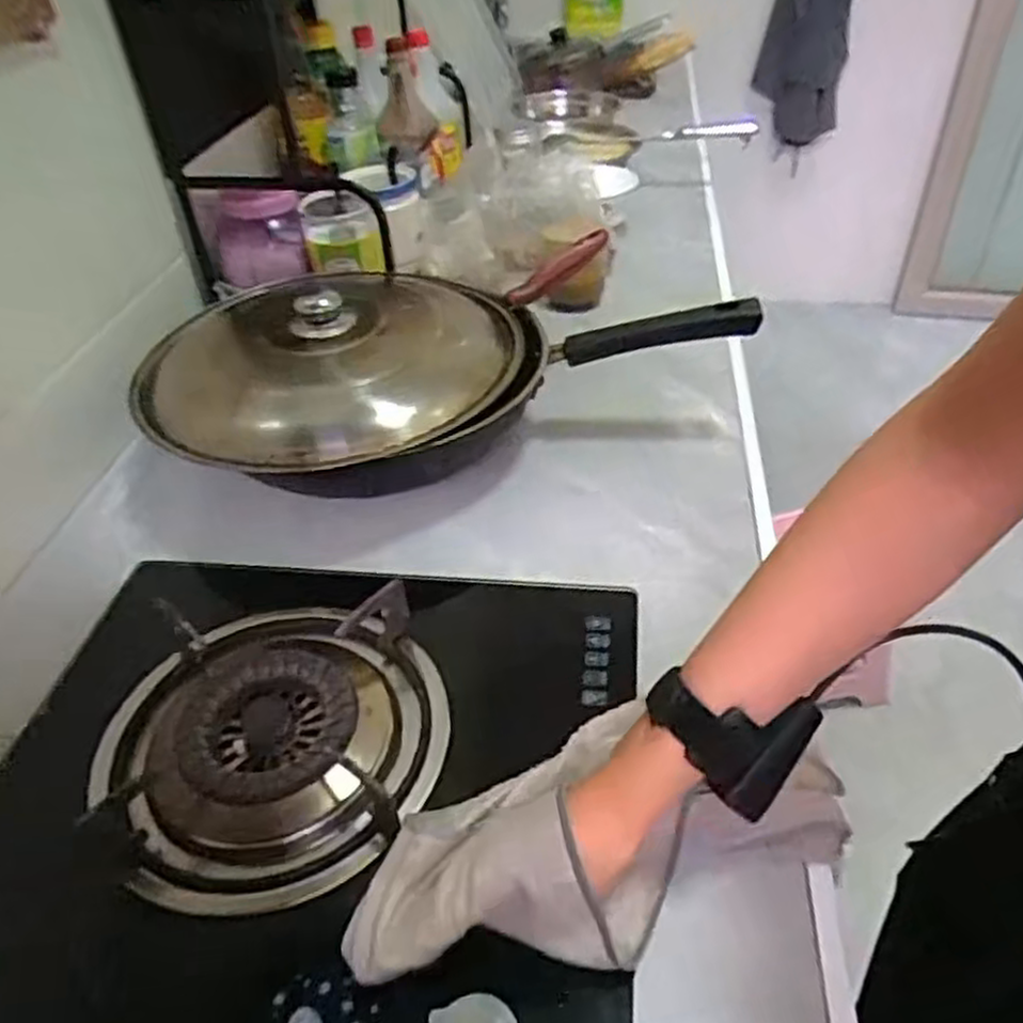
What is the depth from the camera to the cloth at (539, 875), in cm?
44.0
